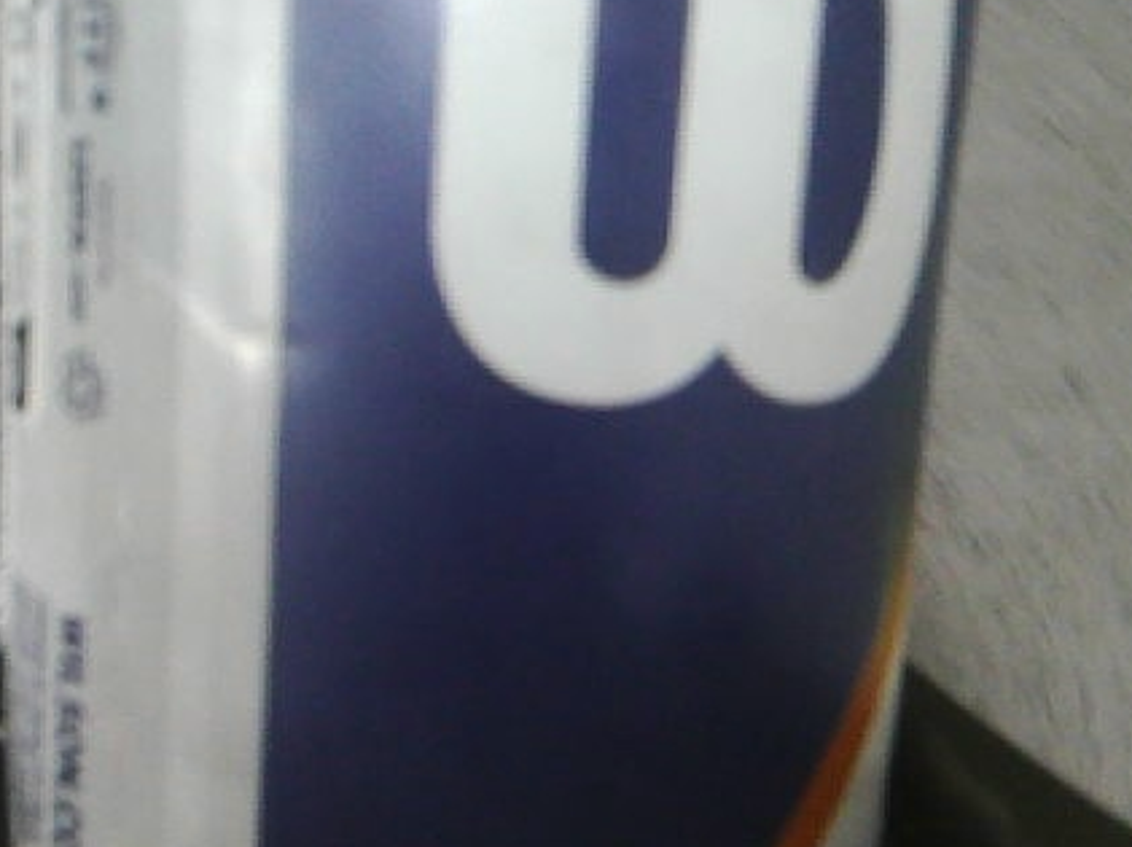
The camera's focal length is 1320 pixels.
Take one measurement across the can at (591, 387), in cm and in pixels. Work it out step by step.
Real size ≈ 5.6 cm
Endpoints: (4, 387), (928, 387)
Size in pixels = 928 - 4 = 924 px
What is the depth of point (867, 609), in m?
0.08
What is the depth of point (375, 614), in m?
0.07
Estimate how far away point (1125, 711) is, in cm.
26.1
